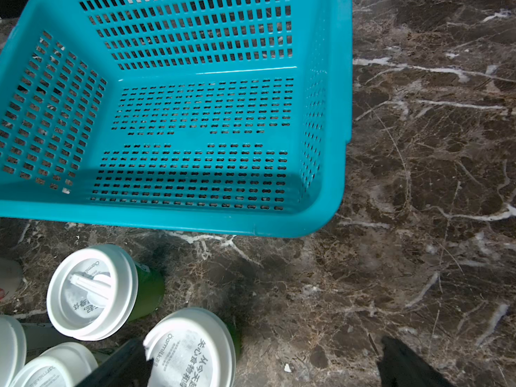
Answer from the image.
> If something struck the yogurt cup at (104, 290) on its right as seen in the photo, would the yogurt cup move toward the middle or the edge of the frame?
The edge
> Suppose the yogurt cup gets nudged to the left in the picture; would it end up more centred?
No
